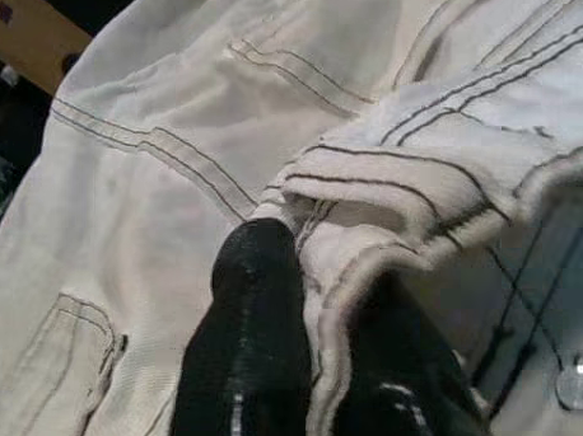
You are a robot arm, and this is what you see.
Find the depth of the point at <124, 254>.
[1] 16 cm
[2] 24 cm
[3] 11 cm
1
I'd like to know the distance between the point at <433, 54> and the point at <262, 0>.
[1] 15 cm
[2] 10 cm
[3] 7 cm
1
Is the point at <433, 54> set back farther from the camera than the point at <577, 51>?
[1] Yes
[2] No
1
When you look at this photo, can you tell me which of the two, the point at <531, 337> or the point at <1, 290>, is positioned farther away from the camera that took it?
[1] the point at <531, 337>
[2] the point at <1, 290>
2
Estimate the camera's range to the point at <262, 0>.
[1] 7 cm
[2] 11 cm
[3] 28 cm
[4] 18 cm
3
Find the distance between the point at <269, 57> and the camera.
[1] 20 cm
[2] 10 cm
1
